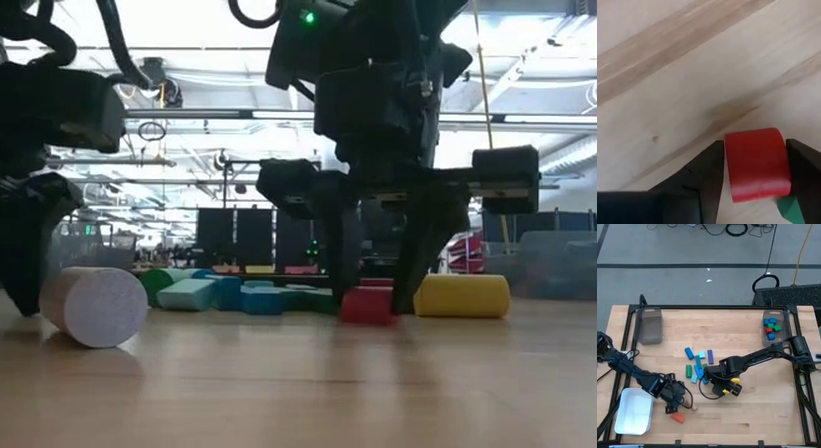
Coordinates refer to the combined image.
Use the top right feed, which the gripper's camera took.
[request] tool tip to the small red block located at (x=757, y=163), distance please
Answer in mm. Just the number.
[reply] 19
